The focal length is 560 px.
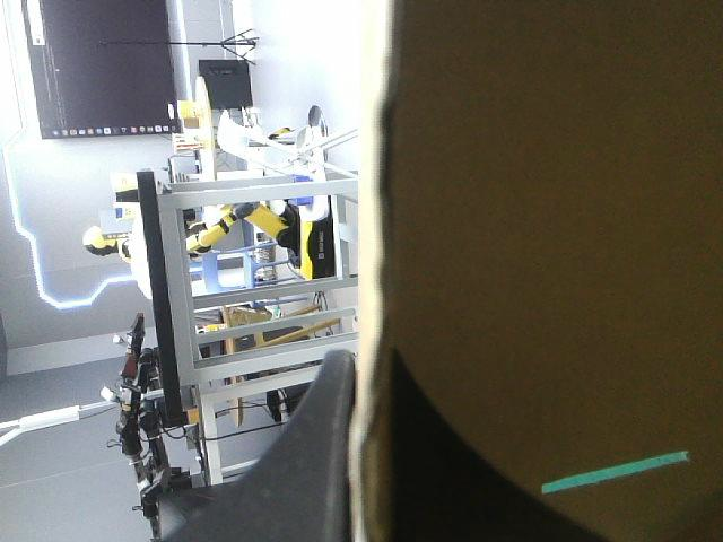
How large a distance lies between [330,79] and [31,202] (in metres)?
3.129

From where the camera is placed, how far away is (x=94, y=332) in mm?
4765

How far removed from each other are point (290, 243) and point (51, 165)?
98.63 inches

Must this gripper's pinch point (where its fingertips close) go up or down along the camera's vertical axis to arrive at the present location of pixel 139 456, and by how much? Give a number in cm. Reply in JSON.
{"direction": "down", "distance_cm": 72.3}

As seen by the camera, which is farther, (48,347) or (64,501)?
(48,347)

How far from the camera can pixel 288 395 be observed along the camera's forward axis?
214.3 cm

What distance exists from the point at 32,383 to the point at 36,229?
1205mm

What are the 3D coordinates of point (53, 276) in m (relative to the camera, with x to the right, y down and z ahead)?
(-2.482, 0.271, 4.617)

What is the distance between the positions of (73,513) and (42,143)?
9.387 ft

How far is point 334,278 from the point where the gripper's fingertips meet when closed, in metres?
2.756

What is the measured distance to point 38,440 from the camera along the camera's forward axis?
3490 millimetres

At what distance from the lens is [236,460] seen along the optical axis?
2415 mm

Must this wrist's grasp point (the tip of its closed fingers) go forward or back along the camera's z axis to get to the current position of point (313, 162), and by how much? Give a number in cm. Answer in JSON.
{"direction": "forward", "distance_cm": 202.0}

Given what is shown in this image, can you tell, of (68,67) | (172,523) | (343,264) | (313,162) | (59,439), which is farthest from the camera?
(68,67)

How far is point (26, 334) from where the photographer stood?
15.171ft

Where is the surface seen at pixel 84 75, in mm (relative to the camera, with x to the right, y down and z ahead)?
(-2163, -1335, 4477)

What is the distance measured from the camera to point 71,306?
4685mm

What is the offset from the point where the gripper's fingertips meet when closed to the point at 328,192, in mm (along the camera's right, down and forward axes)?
(-91, -189, 1613)

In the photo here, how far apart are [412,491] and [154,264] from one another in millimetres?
1567

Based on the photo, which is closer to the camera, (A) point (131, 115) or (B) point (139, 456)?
(B) point (139, 456)

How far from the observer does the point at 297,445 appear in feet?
0.264

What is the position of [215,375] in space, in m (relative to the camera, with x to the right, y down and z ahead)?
(-0.431, 0.403, 1.704)

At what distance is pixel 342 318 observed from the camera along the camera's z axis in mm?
2919

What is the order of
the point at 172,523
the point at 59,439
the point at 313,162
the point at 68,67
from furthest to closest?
the point at 68,67
the point at 59,439
the point at 313,162
the point at 172,523

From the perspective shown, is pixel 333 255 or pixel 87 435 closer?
pixel 333 255

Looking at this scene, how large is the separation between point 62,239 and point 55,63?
4.563ft

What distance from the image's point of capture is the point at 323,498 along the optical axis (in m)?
0.067
